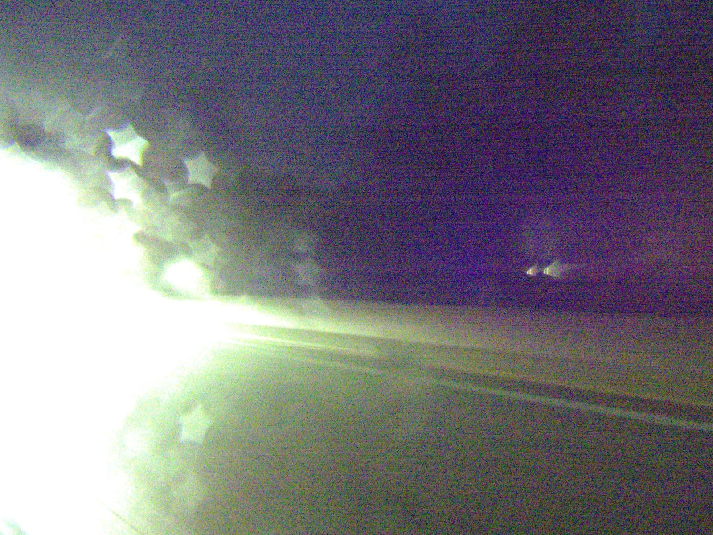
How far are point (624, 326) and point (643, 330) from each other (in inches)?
7.5

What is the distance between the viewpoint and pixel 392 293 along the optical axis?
8.37 metres

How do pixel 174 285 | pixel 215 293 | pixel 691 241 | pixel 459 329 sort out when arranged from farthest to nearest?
pixel 691 241
pixel 174 285
pixel 215 293
pixel 459 329

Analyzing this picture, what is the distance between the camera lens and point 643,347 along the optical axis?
5.40 meters

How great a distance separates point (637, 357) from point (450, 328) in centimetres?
233

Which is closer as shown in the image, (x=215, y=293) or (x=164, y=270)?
(x=215, y=293)

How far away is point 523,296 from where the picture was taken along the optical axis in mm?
7439

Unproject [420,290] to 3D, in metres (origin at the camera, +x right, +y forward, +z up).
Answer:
(1.20, 8.42, -0.43)

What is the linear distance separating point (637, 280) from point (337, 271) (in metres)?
6.22

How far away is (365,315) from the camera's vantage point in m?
7.85

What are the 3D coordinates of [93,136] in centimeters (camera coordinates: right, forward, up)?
(-94, 153, 45)

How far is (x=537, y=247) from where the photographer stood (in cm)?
3325

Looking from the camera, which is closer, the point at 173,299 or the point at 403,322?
the point at 403,322

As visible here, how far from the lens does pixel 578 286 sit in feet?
25.1

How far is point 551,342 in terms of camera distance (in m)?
5.96

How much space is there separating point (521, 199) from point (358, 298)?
2884 centimetres

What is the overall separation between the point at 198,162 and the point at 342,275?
8.57m

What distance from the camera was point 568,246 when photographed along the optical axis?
35084mm

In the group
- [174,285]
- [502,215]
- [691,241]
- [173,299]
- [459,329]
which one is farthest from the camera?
[502,215]

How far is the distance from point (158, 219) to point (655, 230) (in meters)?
38.2

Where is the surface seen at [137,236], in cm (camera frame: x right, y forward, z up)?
(-195, 386, 27)

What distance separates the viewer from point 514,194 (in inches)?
1325

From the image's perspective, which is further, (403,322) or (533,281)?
(533,281)
